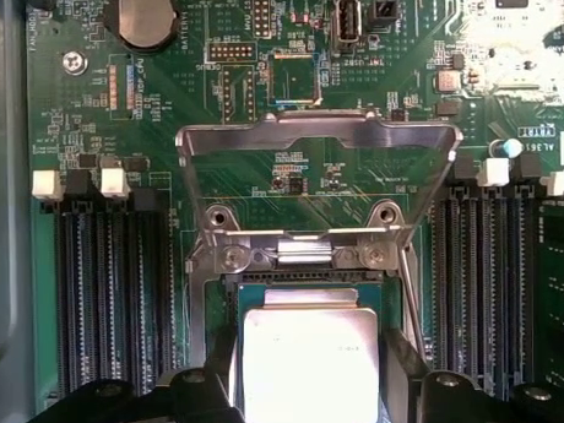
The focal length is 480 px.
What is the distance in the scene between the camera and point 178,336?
161mm

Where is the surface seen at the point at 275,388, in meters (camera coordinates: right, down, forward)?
(-0.002, 0.051, 0.141)

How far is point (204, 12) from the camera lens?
0.157 m

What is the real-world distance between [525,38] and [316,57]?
0.071m

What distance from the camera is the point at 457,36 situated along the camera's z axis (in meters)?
0.160

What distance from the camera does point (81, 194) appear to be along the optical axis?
0.141 meters

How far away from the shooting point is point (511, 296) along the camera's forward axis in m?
0.161

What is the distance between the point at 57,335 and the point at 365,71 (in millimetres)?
134

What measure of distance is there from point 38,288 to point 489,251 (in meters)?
0.149

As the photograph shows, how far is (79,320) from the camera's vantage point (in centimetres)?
15.7

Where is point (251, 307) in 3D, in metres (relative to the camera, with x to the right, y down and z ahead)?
(-0.009, 0.029, 0.147)

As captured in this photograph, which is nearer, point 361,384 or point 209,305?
point 361,384

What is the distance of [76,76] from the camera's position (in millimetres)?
157

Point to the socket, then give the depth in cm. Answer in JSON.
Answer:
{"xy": [298, 291], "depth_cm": 15.2}

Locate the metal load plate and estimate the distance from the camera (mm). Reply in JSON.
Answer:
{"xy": [318, 125], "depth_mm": 100}

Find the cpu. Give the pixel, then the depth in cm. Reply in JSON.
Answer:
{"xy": [310, 365], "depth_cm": 14.1}

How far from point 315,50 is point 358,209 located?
0.055 metres

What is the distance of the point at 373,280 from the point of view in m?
0.158
